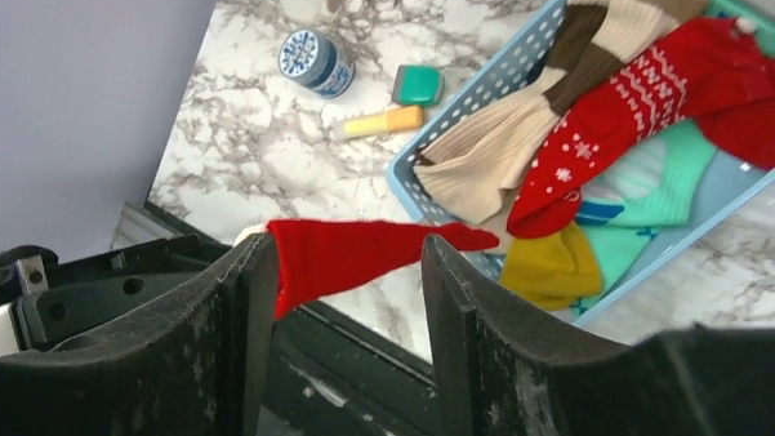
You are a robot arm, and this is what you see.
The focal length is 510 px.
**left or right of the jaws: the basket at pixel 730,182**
Right.

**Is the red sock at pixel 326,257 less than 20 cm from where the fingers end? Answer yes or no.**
Yes.

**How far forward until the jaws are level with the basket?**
16.9 cm.

